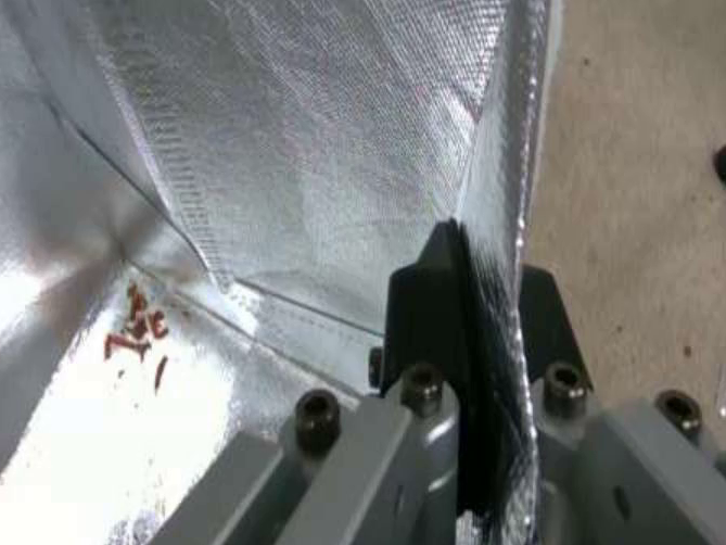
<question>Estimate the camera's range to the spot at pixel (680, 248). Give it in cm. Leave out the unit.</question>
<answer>36.8</answer>
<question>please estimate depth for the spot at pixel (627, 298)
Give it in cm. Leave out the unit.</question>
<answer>35.2</answer>
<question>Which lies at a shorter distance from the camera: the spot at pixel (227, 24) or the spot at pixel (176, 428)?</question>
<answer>spot at pixel (227, 24)</answer>
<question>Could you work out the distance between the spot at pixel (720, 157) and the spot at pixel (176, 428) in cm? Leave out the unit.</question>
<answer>42.2</answer>
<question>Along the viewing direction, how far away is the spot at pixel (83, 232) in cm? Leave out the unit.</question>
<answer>28.6</answer>
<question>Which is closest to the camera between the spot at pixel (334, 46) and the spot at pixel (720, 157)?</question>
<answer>spot at pixel (334, 46)</answer>
